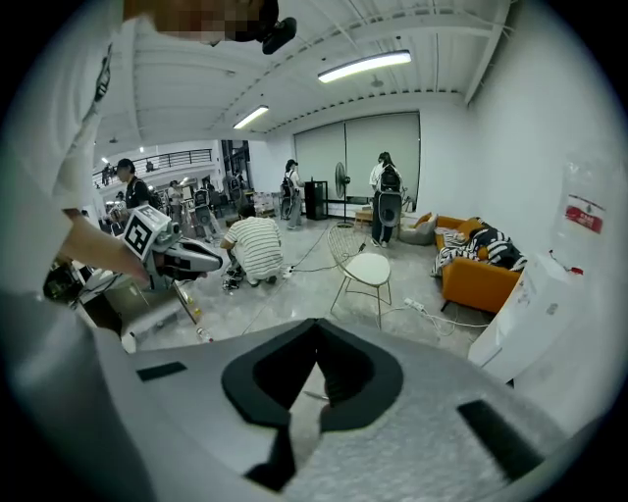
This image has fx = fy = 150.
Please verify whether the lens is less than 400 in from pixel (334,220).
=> yes
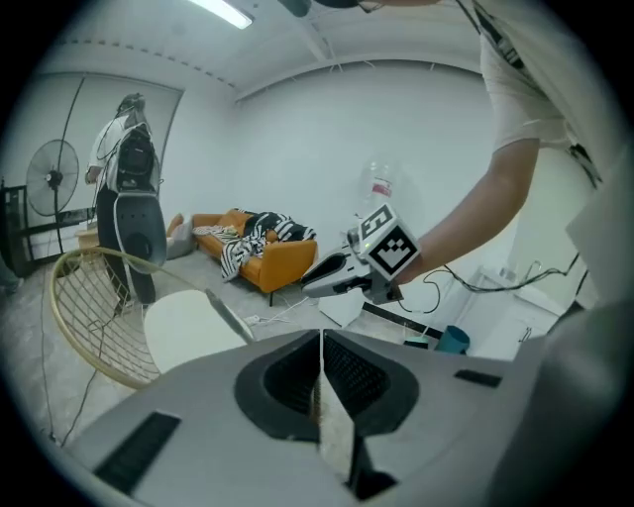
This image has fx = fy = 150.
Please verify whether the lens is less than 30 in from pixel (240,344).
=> yes
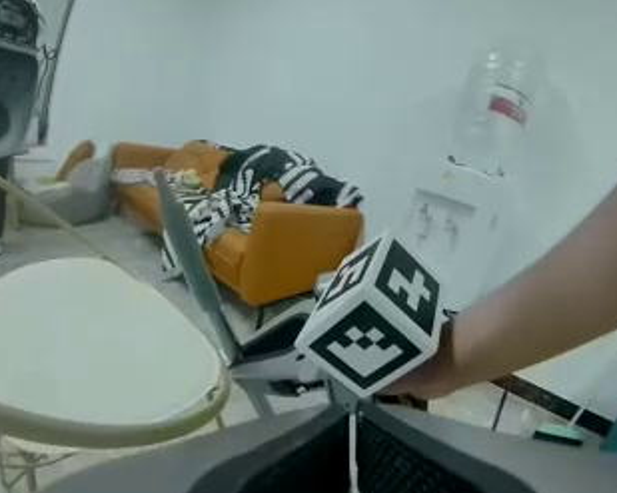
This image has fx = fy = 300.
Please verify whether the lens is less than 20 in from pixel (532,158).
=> no
